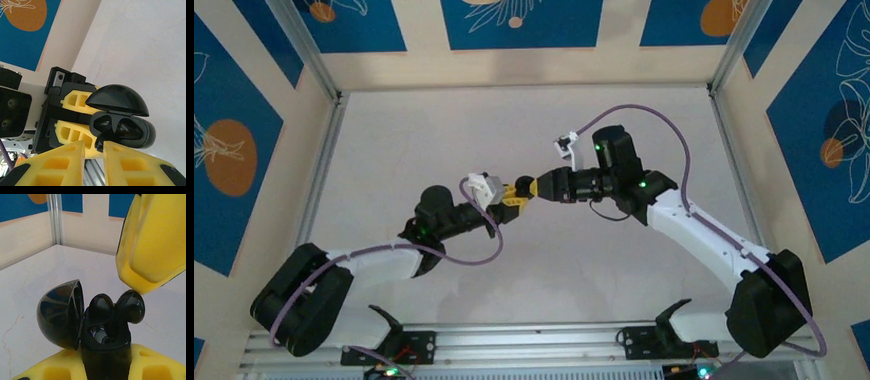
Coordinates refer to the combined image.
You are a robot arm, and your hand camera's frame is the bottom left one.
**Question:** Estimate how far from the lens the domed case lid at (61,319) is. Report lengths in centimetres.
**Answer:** 6.7

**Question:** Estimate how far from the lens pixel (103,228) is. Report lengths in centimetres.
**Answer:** 73.8

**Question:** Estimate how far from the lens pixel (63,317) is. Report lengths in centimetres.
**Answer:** 6.8

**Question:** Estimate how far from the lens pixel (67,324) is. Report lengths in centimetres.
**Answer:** 6.7

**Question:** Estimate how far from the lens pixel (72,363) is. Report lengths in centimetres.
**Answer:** 7.0

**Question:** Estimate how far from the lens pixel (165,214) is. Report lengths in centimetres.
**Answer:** 6.5

